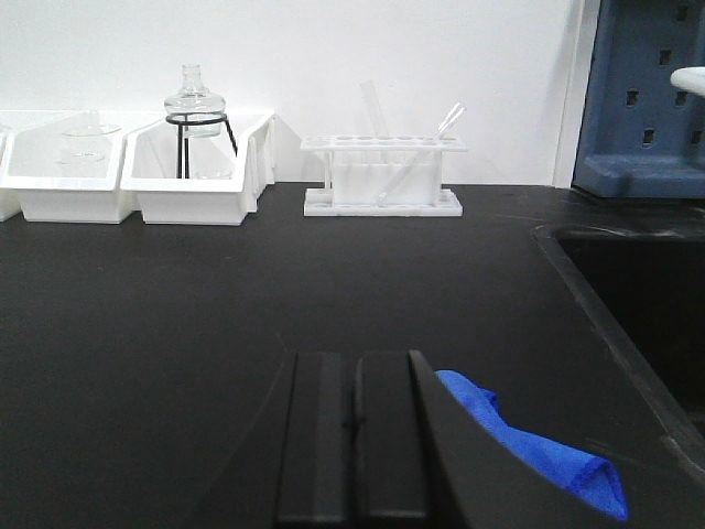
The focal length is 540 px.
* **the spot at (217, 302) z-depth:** 527 mm
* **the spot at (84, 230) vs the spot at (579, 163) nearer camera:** The spot at (84, 230)
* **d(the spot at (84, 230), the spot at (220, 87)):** 307 mm
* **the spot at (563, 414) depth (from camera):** 378 mm
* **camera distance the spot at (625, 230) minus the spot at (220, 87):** -156 mm
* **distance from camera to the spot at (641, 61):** 790 mm
